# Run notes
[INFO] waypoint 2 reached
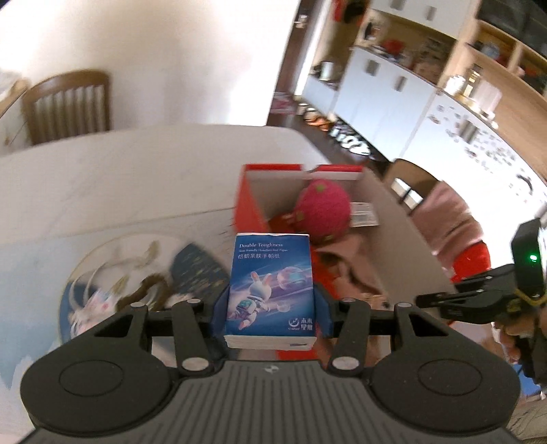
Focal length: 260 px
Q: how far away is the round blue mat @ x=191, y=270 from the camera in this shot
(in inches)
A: I'd say 12.9 inches.
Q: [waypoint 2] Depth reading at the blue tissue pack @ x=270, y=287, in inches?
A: I'd estimate 5.2 inches.
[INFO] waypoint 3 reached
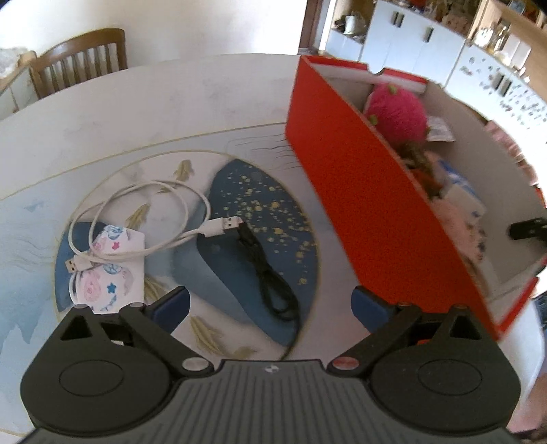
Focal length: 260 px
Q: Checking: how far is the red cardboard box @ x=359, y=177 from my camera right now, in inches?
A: Maybe 6.9 inches.
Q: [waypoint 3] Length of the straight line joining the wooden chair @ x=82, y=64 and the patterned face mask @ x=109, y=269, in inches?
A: It's about 43.5 inches.
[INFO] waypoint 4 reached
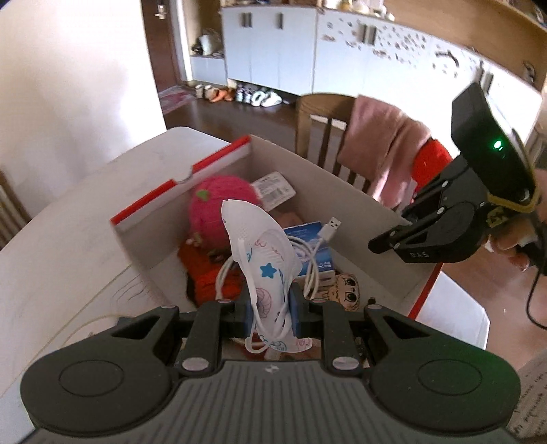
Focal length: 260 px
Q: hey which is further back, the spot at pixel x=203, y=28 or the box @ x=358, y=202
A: My answer is the spot at pixel x=203, y=28.
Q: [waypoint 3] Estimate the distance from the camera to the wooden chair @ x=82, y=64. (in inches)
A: Looks like 27.1 inches.
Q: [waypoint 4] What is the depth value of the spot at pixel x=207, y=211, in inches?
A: Its depth is about 10.5 inches.
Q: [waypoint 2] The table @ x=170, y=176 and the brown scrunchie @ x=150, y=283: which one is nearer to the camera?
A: Going with the brown scrunchie.
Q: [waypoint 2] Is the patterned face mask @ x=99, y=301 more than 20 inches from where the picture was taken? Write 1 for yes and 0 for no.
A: 0
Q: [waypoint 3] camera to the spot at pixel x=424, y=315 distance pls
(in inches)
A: Approximately 3.2 inches.
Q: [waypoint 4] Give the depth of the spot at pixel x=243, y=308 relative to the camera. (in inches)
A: I'd estimate 3.9 inches.
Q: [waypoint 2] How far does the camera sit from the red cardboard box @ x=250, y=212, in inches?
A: Close to 11.8 inches.
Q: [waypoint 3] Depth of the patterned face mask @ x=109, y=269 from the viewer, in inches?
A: Approximately 7.2 inches.
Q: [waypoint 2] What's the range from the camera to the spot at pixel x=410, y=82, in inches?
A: Its depth is about 62.5 inches.
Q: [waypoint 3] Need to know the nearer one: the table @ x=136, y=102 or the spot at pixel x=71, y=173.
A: That's the spot at pixel x=71, y=173.
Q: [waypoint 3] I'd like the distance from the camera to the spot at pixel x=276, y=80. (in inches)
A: It's 15.7 inches away.
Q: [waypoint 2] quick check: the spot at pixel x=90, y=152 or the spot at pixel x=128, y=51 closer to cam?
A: The spot at pixel x=90, y=152 is closest.
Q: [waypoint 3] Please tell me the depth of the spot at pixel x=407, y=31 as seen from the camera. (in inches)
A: Its depth is about 56.0 inches.
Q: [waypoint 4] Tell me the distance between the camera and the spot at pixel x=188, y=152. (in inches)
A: About 19.1 inches from the camera.
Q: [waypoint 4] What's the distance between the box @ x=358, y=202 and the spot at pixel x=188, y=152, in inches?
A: The distance is about 14.5 inches.
